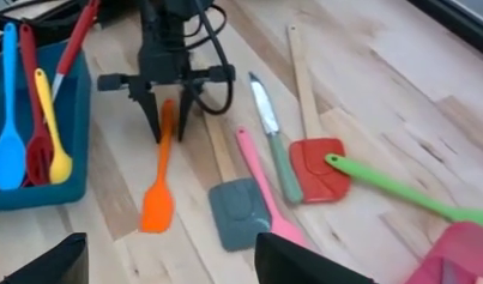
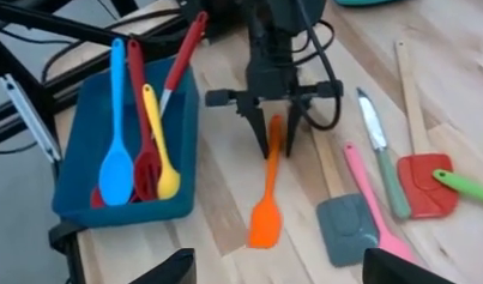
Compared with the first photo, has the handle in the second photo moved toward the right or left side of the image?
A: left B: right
B
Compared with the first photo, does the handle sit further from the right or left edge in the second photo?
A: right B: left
B
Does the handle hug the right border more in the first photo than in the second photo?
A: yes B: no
B
